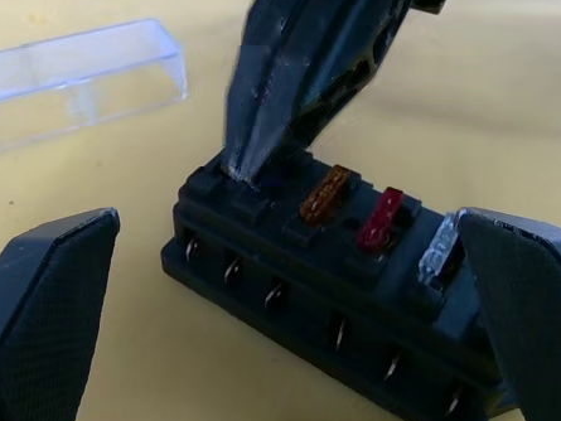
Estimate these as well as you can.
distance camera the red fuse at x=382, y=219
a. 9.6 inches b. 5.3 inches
b
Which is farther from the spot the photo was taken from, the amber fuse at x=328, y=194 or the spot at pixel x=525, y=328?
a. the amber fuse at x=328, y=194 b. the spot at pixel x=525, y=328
a
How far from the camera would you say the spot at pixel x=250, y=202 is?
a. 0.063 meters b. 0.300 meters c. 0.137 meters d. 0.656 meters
c
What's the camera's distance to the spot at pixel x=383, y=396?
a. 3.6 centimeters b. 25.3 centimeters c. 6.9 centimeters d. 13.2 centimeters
d
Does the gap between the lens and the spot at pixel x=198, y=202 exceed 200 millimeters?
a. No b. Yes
a
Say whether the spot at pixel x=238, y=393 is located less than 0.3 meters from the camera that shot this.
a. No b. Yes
b
